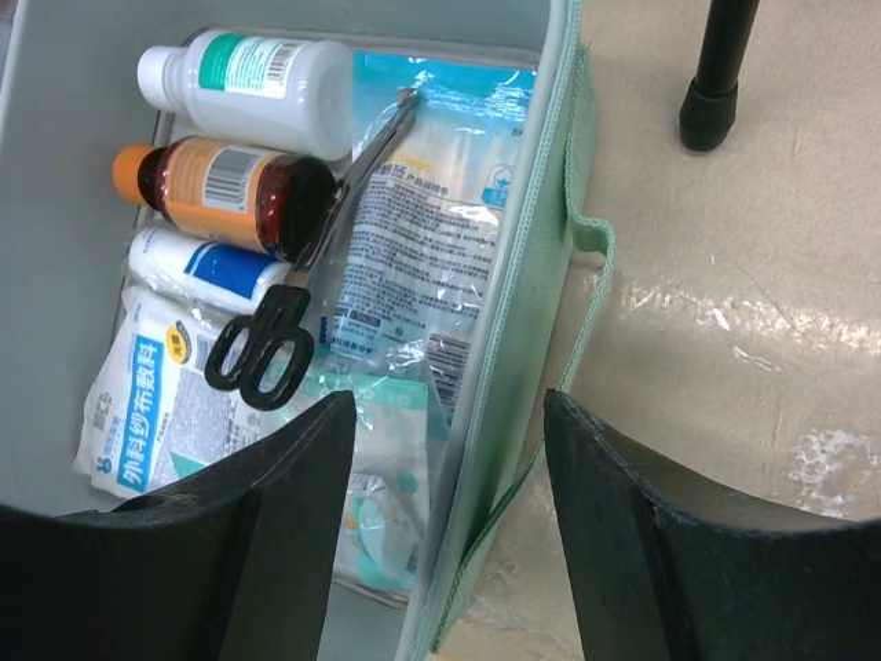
### Is the white bottle at [255, 76] less than 6 centimeters from where the fingers end? (Y/N)
N.

### Tell the distance of the fingers tips to the brown bottle at [227, 187].
It measures 13.3 centimeters.

